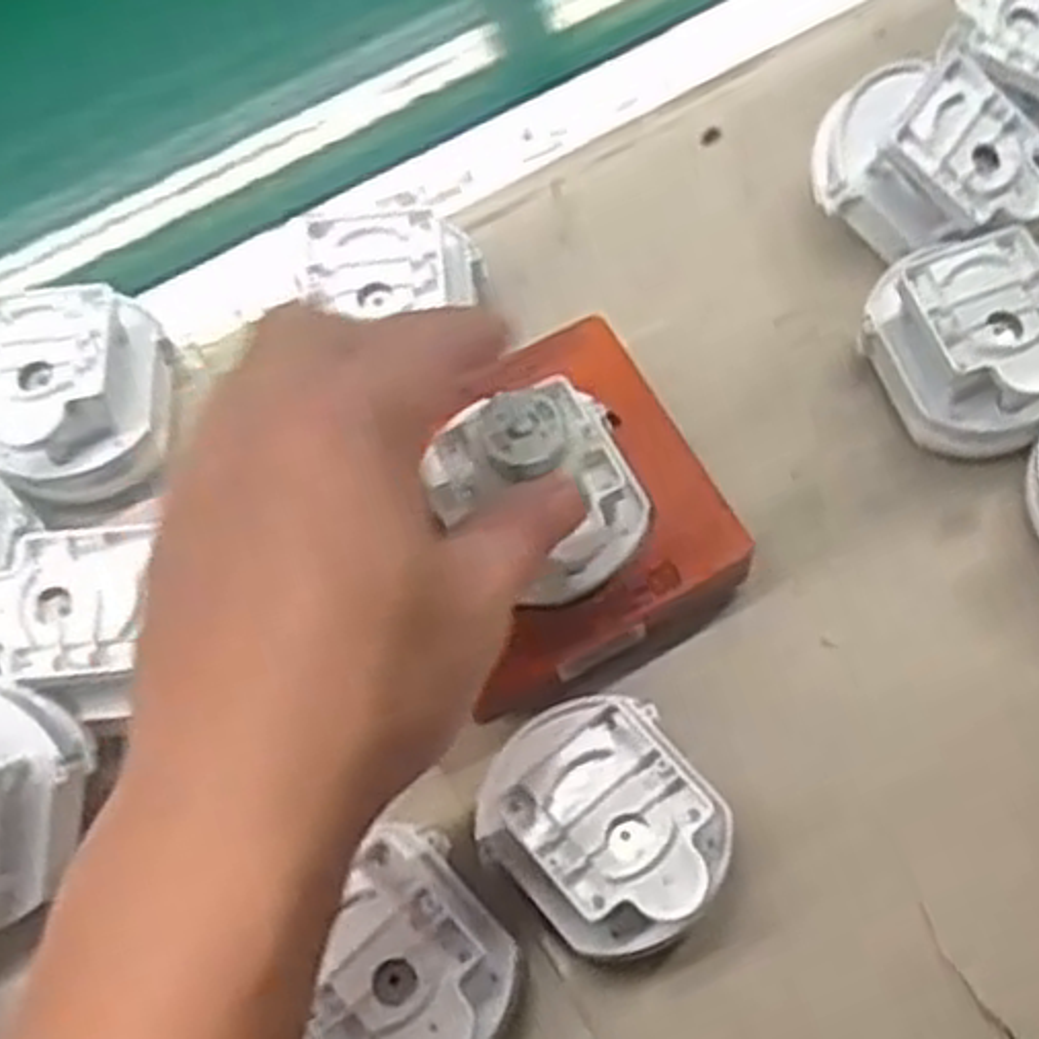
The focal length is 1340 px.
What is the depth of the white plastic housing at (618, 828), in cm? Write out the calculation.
Opposite edges: (516, 730), (696, 921)
Physical span ≈ 7.4 cm
Apparent span = √((696 − 516)² + (921 − 730)²) = 262 px
Depth = focal length × physical span / apparent span = 1340 × 7.4 / 262 = 37.8 cm
